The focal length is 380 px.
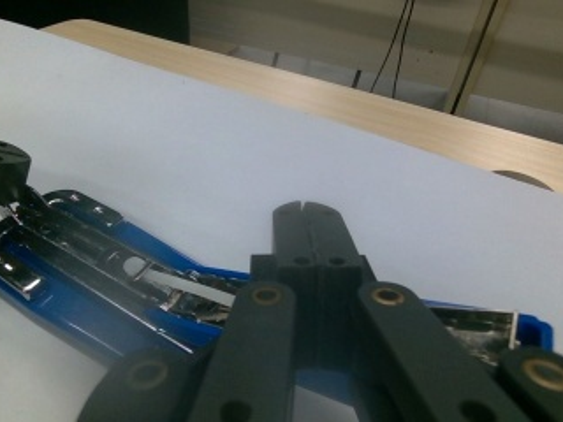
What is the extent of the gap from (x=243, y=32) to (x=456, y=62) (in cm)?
76.7

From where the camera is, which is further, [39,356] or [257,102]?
[257,102]

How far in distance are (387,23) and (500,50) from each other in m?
0.341

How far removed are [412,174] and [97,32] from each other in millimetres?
417

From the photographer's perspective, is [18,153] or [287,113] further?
[287,113]

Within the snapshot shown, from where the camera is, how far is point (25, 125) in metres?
0.263

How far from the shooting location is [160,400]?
0.157 feet

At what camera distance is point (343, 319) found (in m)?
0.077

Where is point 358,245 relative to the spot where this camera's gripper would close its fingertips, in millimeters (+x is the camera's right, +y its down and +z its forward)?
(33, 11, 81)

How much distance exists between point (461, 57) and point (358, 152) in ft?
3.811

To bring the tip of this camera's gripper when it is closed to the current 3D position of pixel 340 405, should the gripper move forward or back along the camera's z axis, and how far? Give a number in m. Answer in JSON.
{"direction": "forward", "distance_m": 0.024}

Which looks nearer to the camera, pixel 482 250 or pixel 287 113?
pixel 482 250

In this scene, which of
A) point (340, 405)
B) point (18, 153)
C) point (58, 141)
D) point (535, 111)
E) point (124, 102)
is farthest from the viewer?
point (535, 111)

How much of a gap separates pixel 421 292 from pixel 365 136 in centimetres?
12.8

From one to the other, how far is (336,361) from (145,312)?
0.080 m

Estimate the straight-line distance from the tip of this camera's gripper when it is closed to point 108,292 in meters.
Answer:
0.081

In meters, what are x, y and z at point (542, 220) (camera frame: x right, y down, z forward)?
(0.142, 0.005, 0.212)

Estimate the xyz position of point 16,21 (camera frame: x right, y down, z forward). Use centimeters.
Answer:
(-52.6, -37.6, 73.5)

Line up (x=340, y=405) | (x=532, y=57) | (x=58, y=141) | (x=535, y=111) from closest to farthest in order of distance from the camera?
(x=340, y=405) < (x=58, y=141) < (x=532, y=57) < (x=535, y=111)

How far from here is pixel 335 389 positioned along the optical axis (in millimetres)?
93

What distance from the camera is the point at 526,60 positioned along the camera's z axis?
44.78 inches

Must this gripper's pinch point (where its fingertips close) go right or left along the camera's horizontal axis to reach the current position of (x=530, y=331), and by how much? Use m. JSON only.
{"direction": "right", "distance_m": 0.050}

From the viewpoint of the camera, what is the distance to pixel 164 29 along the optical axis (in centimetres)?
107.3

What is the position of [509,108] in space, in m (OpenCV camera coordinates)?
(0.723, -0.328, 1.232)

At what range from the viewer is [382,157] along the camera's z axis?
9.79 inches

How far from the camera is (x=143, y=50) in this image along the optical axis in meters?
0.415

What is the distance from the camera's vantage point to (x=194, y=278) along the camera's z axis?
0.421ft
